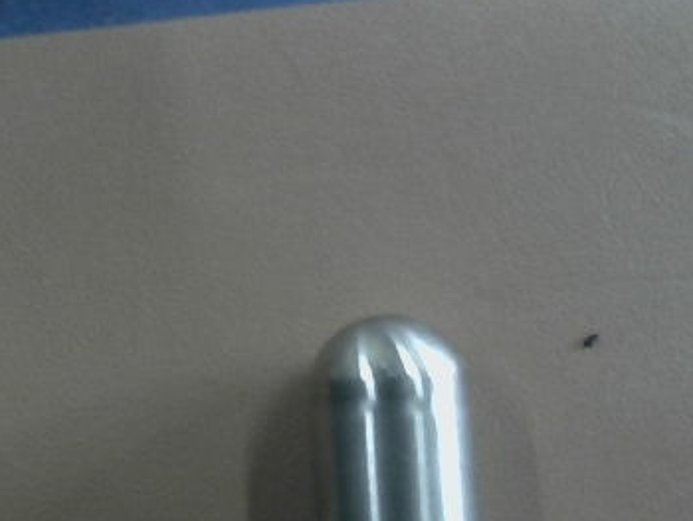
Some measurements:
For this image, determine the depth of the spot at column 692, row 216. That's 15.8cm.
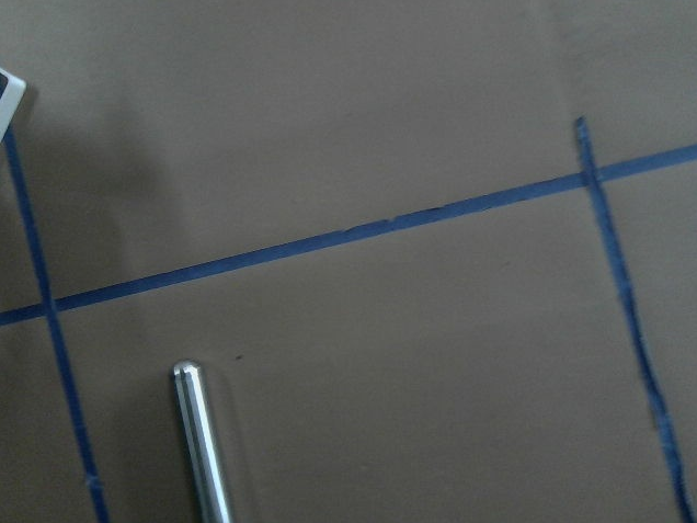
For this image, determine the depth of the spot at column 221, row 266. That's 36.4cm.
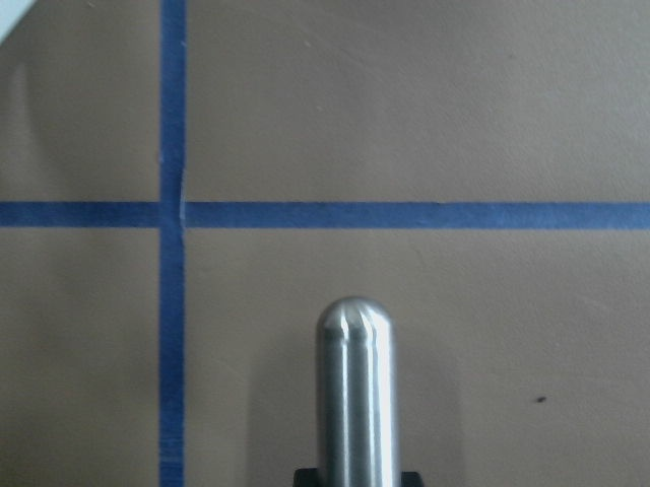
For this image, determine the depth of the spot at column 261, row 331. That's 17.5cm.
